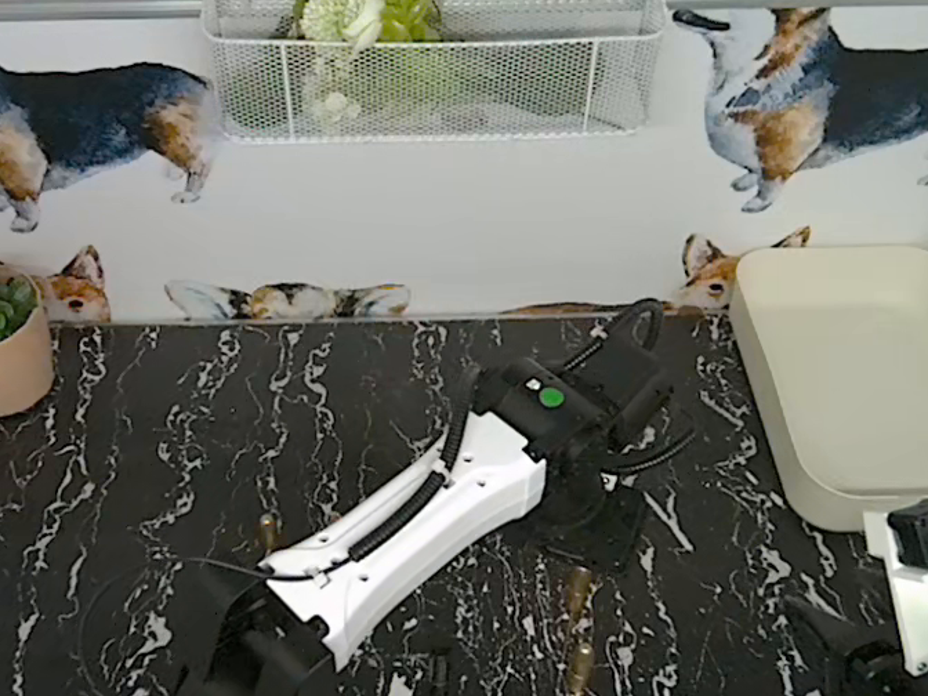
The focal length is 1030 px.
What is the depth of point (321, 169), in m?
1.127
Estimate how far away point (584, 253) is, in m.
1.218
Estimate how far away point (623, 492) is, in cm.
79.8
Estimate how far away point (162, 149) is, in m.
1.095
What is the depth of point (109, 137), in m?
1.080
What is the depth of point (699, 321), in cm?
124.9
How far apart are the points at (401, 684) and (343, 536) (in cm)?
40.8
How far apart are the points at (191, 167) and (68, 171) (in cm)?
13.2
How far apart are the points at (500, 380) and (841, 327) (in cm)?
63.4
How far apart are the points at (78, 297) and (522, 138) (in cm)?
60.8
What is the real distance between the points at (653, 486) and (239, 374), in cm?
48.3
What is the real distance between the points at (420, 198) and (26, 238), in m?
0.450
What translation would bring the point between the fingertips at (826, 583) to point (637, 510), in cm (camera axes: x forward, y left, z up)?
12.2, 9.6, 3.6
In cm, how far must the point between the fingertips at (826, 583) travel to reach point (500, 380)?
24.9
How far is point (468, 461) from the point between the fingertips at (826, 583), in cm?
25.3
